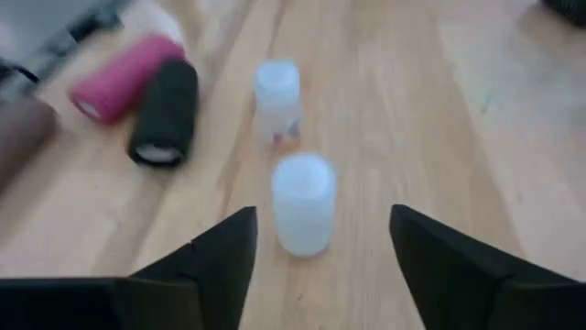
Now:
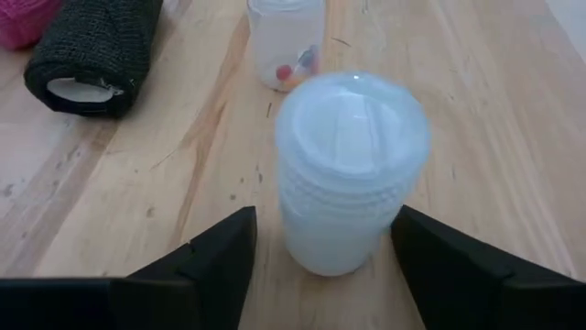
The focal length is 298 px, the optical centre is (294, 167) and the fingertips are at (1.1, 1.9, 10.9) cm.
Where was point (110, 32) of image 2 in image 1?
[172, 116]
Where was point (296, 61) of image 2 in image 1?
[285, 131]
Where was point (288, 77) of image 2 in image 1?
[280, 141]
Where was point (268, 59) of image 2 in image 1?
[268, 130]
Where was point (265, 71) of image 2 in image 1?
[266, 137]
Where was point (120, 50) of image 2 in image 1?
[177, 126]
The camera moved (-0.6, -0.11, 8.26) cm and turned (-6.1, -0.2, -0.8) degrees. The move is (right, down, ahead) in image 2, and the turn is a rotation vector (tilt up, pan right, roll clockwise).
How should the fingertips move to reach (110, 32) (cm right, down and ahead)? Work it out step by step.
Same point in image 1: (172, 116)
Lens distortion: small
Without the rotation = (172, 116) rotated by (6.1, 0.2, 0.8) degrees = (171, 81)
Shift in x = 171 - 110 = 61 px
Pixels from centre = 171 - 294 = -123 px
Depth = (focal length × move right - pixels from centre × move ahead) / shift = (298 × (-0.6) - (-123) × 8.26) / 61 = (-178.8 - (-1015.98)) / 61 = 837.18 / 61 = 13.7 cm
Right of the camera ≈ -8.6 cm
Down from the camera ≈ -6.3 cm
From the fingertips = (right, down, depth) - fingertips = (-8.6, -6.3, 13.7) - (1.1, 1.9, 10.9) = (-9.7, -8.2, 2.8) cm
Between the fingers? no
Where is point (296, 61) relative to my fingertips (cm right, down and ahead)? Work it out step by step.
Same point in image 1: (285, 131)
Lens distortion: small
Without the rotation = (285, 131) rotated by (6.1, 0.2, 0.8) degrees = (287, 98)
Shift in y = 98 - 61 = 37 px
Pixels from centre = 98 - 167 = -69 px
Depth = (focal length × move down - pixels from centre × move ahead) / shift = (298 × (-0.11) - (-69) × 8.26) / 37 = (-32.78 - (-569.94)) / 37 = 537.16 / 37 = 14.5 cm
Right of the camera = (x - centre x) × depth / focal length = (296 - 294) × 14.5 / 298 = 0.1 cm
Down from the camera = (y - centre y) × depth / focal length = (61 - 167) × 14.5 / 298 = -5.2 cm
From the fingertips = (right, down, depth) - fingertips = (0.1, -5.2, 14.5) - (1.1, 1.9, 10.9) = (-1.0, -7.1, 3.6) cm
Between the fingers? no
